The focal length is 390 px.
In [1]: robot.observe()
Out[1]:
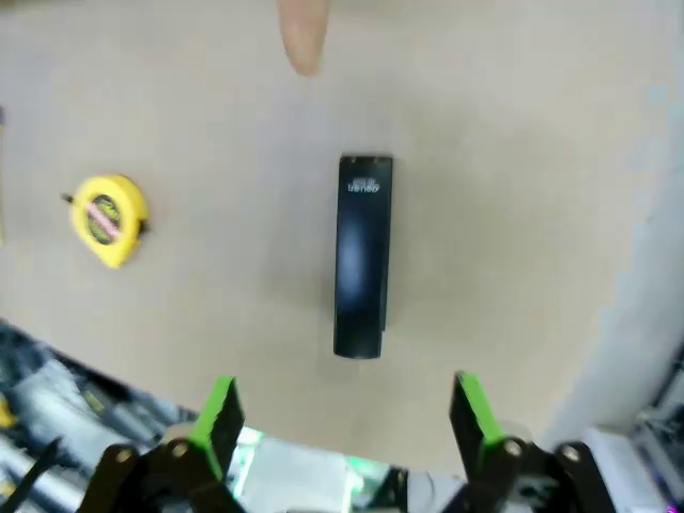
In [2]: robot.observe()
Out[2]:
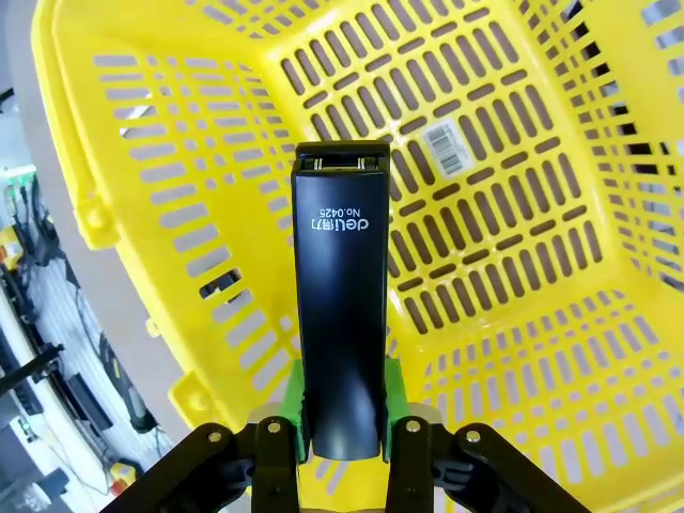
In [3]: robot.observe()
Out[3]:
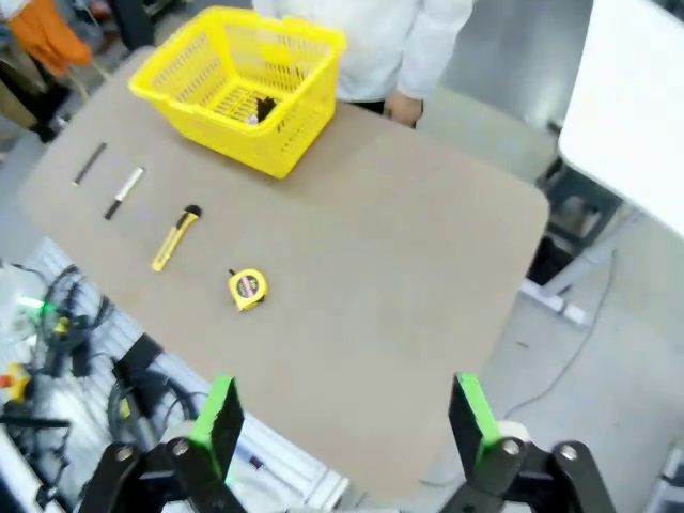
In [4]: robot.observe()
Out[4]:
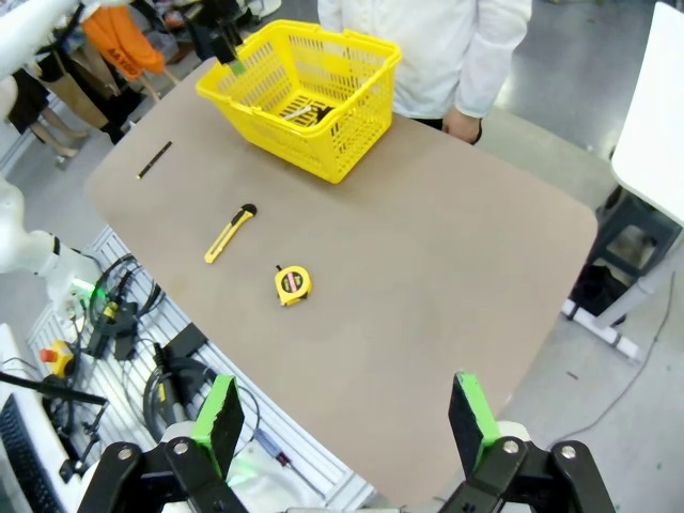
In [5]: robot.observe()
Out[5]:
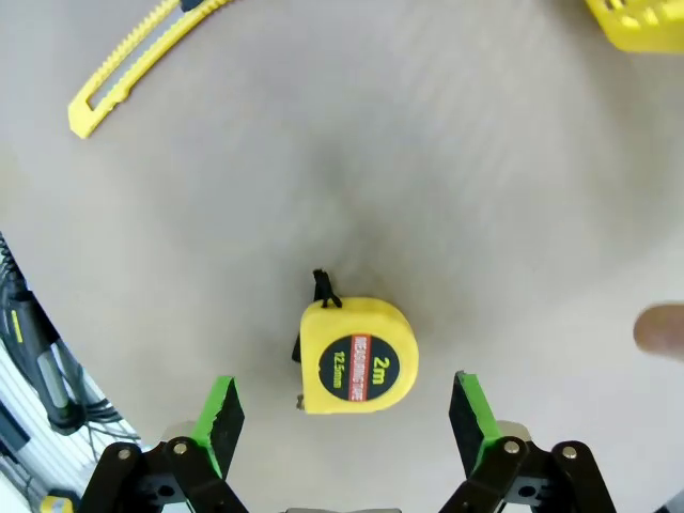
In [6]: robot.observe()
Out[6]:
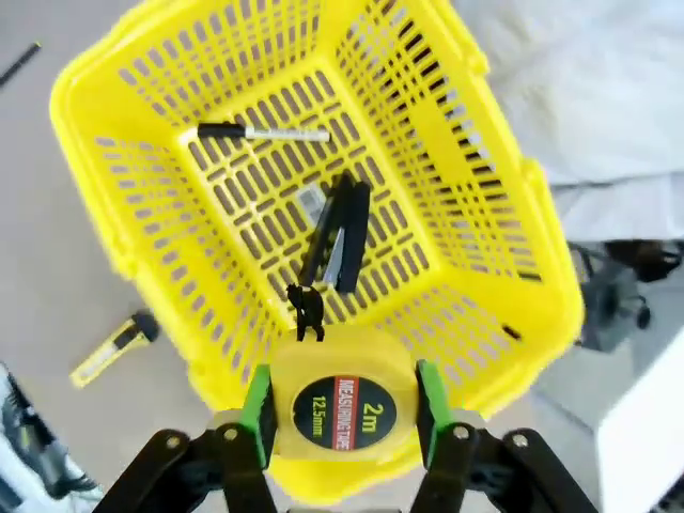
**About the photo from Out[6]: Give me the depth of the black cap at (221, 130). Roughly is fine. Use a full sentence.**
From where the picture was taken, the black cap at (221, 130) is about 362 millimetres away.

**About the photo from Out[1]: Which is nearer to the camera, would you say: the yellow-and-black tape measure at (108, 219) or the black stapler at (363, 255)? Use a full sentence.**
Weighing the yellow-and-black tape measure at (108, 219) against the black stapler at (363, 255) for camera distance, the nearer is the black stapler.

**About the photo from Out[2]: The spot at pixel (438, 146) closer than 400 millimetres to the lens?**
Yes.

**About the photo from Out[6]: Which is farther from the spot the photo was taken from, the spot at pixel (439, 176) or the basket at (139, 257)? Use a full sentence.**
Between the basket at (139, 257) and the spot at pixel (439, 176), the one that lies farther from the camera is the spot at pixel (439, 176).

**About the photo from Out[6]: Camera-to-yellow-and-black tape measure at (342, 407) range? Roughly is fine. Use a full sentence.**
The estimated depth of the yellow-and-black tape measure at (342, 407) from the camera is 127 millimetres.

